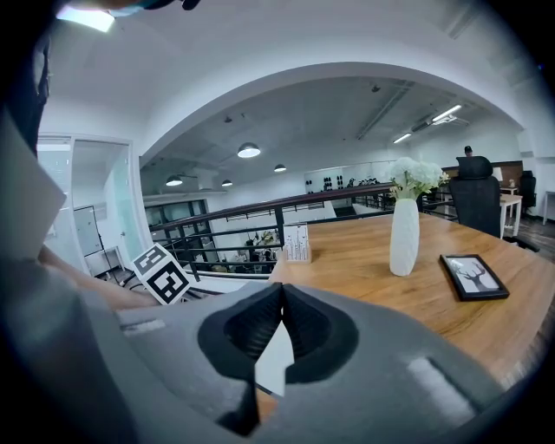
Q: Camera-to-surface at column 206, row 284 range? Tell me briefly.
A: The depth is 1.6 m.
Q: Camera-to-surface at column 241, row 107 range? Tell me briefly.
A: The depth is 2.4 m.
Q: Camera-to-surface at column 290, row 300 range? Tell me briefly.
A: The depth is 0.1 m.
Q: Camera-to-surface at column 381, row 278 range? Tell me briefly.
A: The depth is 0.3 m.
Q: Camera-to-surface at column 206, row 124 range? Tell me briefly.
A: The depth is 2.6 m.
